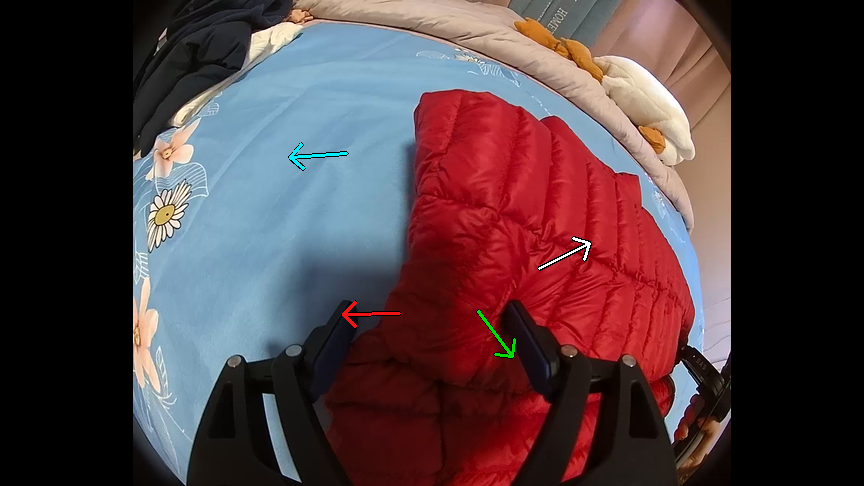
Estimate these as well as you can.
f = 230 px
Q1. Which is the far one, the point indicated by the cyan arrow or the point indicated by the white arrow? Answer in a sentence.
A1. Between the point indicated by the cyan arrow and the point indicated by the white arrow, the greater distance from the camera belongs to the point indicated by the cyan arrow.

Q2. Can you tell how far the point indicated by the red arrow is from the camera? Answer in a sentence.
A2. The point indicated by the red arrow is at a depth of 94 millimetres.

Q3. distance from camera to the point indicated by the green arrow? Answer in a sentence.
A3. The distance from the camera to the point indicated by the green arrow is 95 millimetres.

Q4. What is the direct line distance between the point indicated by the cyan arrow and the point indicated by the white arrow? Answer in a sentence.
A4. The point indicated by the cyan arrow and the point indicated by the white arrow sit about 214 millimetres from each other.

